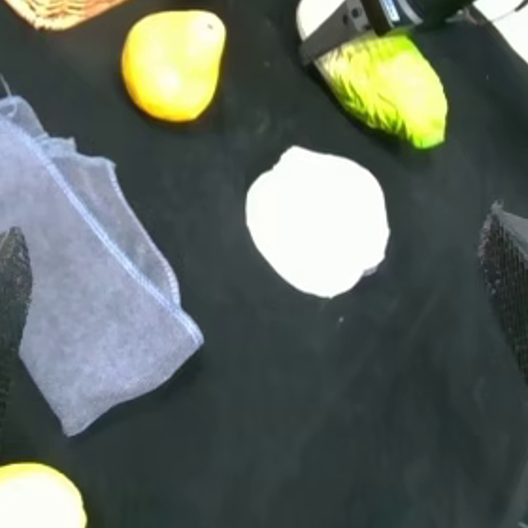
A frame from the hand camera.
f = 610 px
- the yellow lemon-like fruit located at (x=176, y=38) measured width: 6.5 centimetres
